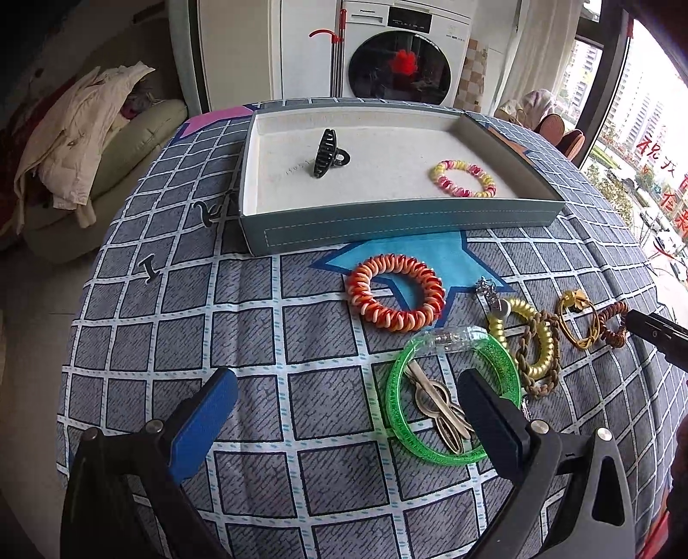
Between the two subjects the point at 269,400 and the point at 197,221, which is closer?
the point at 269,400

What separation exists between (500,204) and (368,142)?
0.17m

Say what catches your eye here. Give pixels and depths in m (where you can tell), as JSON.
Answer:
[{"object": "tray", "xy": [387, 223], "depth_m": 0.169}, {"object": "washer", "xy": [404, 56]}]

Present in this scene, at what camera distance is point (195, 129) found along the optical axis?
0.31 m

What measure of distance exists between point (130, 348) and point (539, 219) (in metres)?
0.35

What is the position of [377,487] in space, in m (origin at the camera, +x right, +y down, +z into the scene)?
(0.015, 0.090, 0.100)

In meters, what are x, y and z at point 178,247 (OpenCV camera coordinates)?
(-0.130, -0.036, 0.173)

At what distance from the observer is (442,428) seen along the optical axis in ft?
0.38

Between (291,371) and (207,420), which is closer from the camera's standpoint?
(207,420)

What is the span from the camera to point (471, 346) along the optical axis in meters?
0.14

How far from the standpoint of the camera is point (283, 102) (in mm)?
346

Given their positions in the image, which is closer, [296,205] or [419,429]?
[419,429]

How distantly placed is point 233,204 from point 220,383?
156 millimetres

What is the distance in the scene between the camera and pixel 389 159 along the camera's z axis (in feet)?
0.80

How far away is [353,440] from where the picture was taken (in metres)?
0.11

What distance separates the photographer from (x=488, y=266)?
176 millimetres

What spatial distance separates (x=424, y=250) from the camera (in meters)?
0.18

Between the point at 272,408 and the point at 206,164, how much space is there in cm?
26.1
